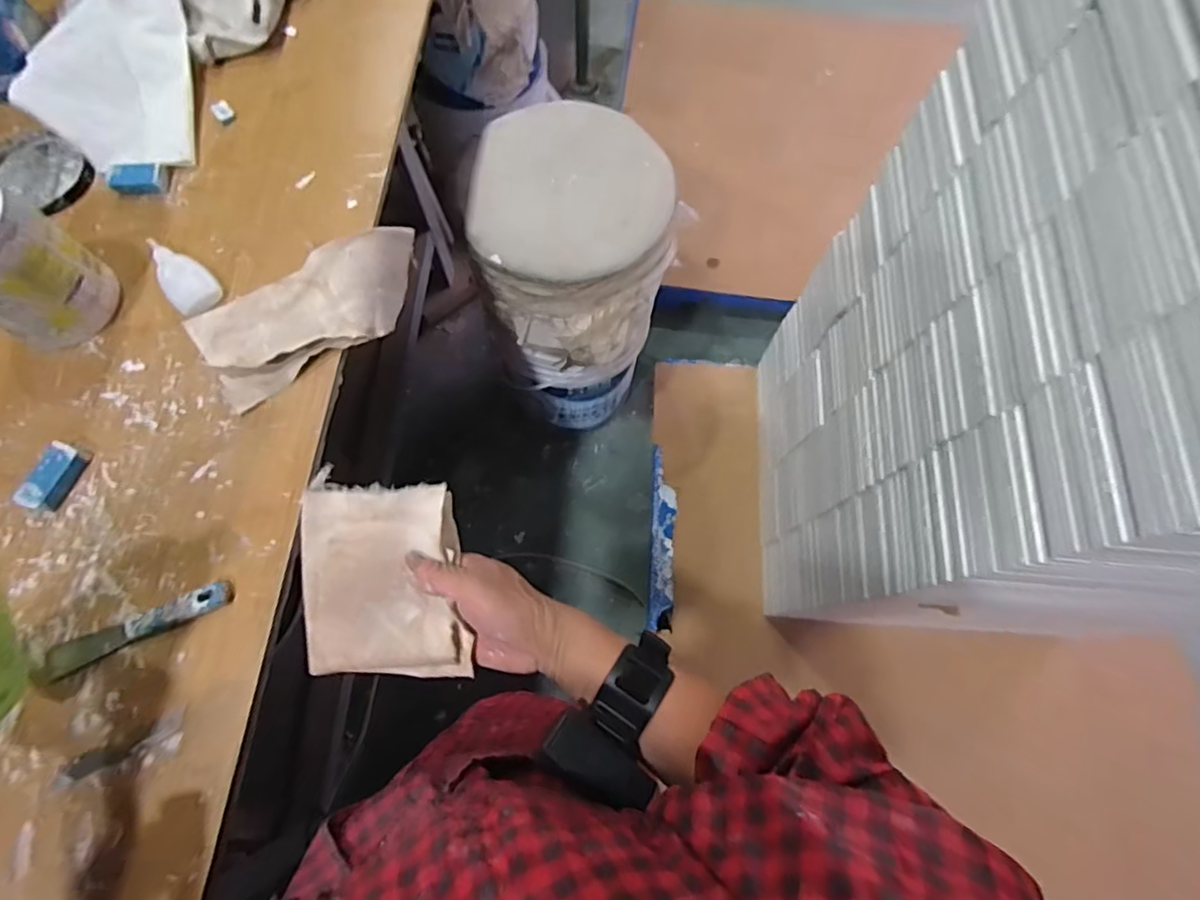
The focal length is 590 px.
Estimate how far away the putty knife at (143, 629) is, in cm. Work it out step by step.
Edge pixels: (36, 672), (234, 592)
Actual size across the line of sight ≈ 16.6 cm
Size in pixels = √((234 − 36)² + (672 − 592)²) = 214 px
Distance = focal length × actual size / size in pixels = 590 × 16.6 / 214 = 45.8 cm
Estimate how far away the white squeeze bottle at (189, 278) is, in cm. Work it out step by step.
Edge pixels: (147, 239), (211, 309)
Actual size across the line of sight ≈ 8.8 cm
Size in pixels = √((211 − 147)² + (309 − 239)²) = 95 px
Distance = focal length × actual size / size in pixels = 590 × 8.8 / 95 = 54.7 cm
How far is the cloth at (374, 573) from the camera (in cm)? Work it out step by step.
Edge pixels: (327, 466), (327, 675)
Actual size across the line of sight ≈ 13.9 cm
Size in pixels = 675 − 466 = 209 px
Distance = focal length × actual size / size in pixels = 590 × 13.9 / 209 = 39.2 cm
